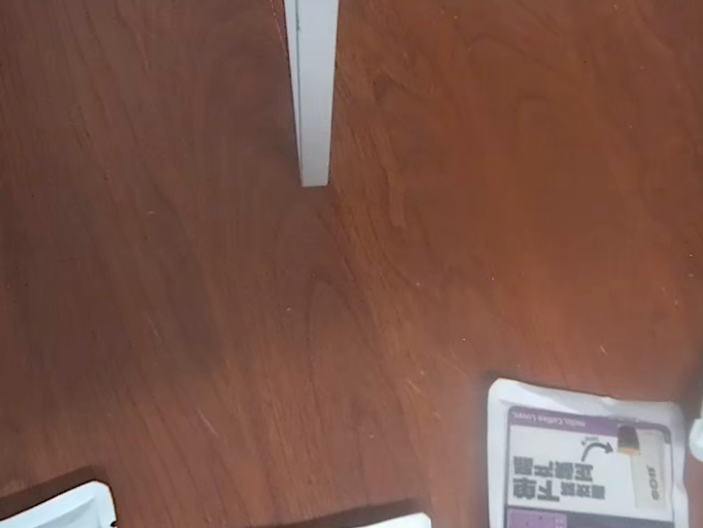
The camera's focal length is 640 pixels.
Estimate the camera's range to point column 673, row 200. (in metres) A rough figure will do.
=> 0.32 m
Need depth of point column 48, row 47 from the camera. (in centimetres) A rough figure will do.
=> 31 cm
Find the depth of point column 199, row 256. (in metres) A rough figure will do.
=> 0.29 m
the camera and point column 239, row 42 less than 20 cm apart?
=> No
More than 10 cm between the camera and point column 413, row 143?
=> Yes
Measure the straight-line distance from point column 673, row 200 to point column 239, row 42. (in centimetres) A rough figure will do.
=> 23 cm
